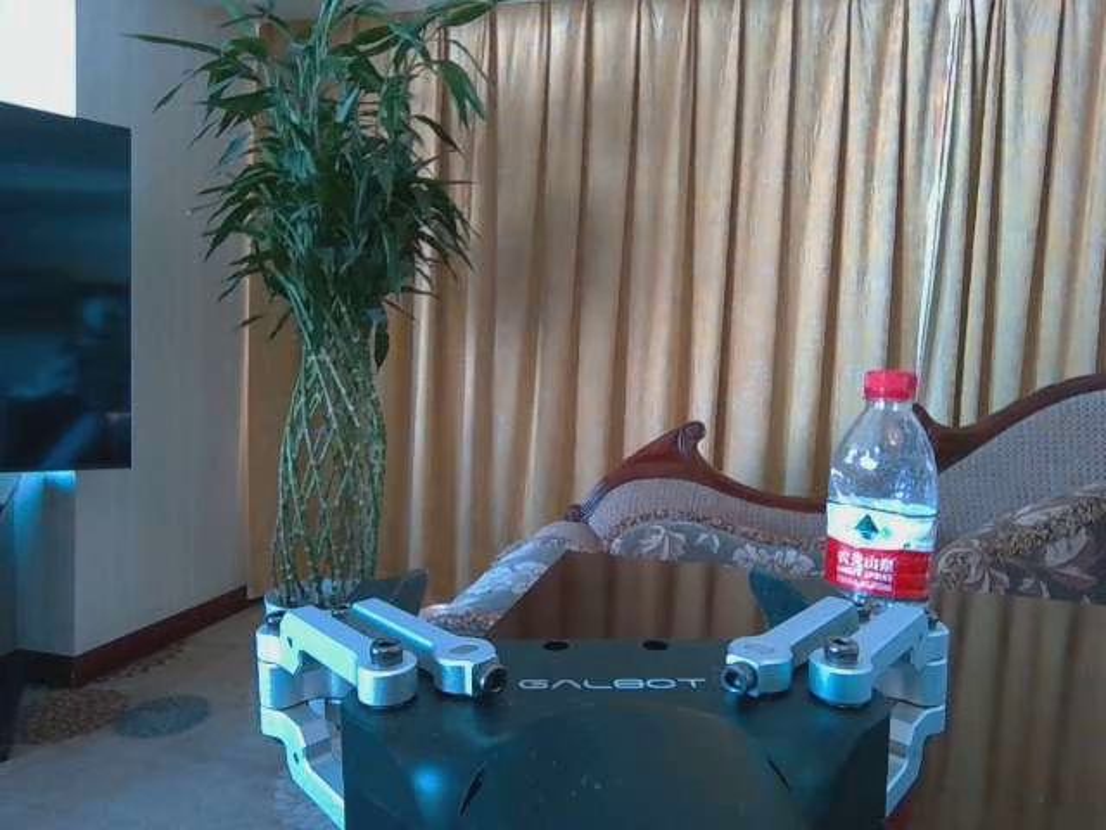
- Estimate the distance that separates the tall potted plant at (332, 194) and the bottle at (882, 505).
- My estimate is 1.7 m.
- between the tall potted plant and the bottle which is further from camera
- The tall potted plant is the farther one.
